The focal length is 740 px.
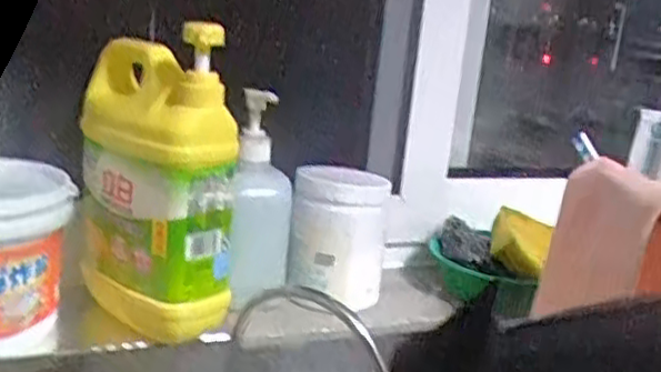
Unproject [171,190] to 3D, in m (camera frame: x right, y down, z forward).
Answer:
(-0.114, 0.003, 0.532)

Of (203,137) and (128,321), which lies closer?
(203,137)

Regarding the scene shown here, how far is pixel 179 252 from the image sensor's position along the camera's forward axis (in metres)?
0.55

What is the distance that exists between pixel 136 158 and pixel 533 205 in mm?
532

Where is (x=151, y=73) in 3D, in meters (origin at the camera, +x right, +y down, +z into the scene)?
(-0.136, -0.086, 0.563)

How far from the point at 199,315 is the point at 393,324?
7.77 inches

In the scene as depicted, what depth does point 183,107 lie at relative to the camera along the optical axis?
1.772ft

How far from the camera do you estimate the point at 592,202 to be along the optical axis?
570 millimetres

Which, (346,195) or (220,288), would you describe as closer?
(220,288)

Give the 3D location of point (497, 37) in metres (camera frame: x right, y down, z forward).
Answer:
(0.369, -0.330, 1.634)

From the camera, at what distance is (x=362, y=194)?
2.171 feet

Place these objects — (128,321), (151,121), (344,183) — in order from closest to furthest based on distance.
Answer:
(151,121) < (128,321) < (344,183)

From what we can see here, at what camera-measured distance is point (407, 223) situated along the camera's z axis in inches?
31.17

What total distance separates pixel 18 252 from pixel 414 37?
0.42 meters

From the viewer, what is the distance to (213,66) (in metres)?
0.54

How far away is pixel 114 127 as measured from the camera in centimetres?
56.0

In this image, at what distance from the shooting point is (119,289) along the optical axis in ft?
1.92

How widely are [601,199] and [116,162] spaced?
1.214 ft

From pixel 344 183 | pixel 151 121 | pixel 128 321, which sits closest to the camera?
pixel 151 121

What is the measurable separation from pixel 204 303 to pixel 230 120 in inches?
5.61

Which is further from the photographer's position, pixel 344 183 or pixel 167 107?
pixel 344 183

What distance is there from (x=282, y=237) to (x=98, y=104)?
192 mm

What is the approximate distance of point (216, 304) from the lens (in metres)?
0.58
